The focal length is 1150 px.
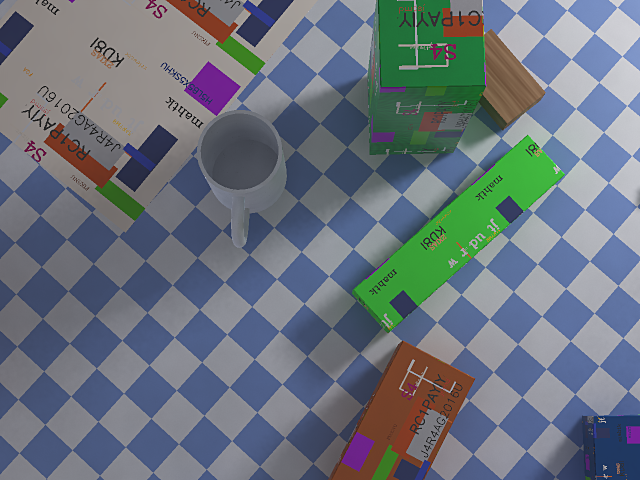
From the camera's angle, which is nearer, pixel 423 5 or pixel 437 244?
pixel 423 5

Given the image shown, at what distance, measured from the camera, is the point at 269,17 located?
3.340ft

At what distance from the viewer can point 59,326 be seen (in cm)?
98.2

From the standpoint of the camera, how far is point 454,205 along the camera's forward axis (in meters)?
0.957

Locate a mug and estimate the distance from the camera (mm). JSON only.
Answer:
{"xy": [242, 165], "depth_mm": 996}

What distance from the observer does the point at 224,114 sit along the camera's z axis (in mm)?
908

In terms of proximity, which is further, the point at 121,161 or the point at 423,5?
the point at 121,161

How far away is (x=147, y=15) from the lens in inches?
40.13

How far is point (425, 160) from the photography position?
0.999 metres

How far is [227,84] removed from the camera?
101.0 cm

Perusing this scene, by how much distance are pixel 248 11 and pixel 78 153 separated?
196 mm

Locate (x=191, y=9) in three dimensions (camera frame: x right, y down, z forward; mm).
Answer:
(-114, -205, 1020)

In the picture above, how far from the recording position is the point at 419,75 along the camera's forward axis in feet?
2.586

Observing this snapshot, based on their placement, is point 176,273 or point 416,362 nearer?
point 416,362

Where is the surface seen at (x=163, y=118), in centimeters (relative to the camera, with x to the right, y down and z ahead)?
(-13.7, -10.7, 100.6)

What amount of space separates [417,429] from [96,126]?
0.384 metres

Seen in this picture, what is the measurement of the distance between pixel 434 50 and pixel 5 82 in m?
0.420

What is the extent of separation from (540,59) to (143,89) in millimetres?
351
